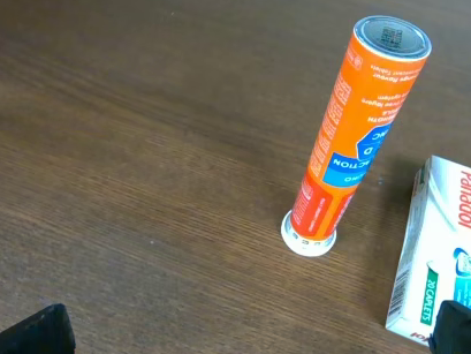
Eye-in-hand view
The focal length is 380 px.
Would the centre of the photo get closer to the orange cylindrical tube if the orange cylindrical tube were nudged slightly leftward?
yes

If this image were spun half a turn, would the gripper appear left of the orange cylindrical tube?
no

